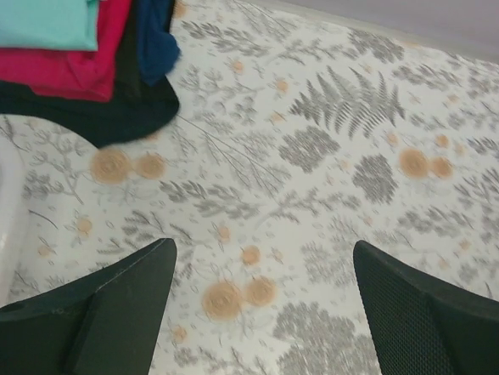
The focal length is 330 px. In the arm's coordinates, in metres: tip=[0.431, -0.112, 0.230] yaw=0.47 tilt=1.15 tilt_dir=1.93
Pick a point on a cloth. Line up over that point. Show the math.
Cloth: at (52, 25)
Spot straight below the gripper: (218, 274)
Error right in the image: about -0.158 m
Error up in the image: about 0.201 m
Image right, in the arm's axes = (cos(yaw), sin(yaw)) = (cos(0.47), sin(0.47)) = (0.892, 0.453)
Image up, in the arm's axes = (-sin(yaw), cos(yaw)) = (-0.453, 0.892)
Move = error right * image right + error up * image up = -0.158 * (0.892, 0.453) + 0.201 * (-0.453, 0.892) = (-0.232, 0.108) m
New position = tip + move = (0.431, -0.112) + (-0.232, 0.108) = (0.199, -0.004) m
Length of the move = sqrt((-0.232)^2 + 0.108^2) = 0.256 m
Lined up to begin with (within 0.02 m)? 0.256 >= 0.02, so no
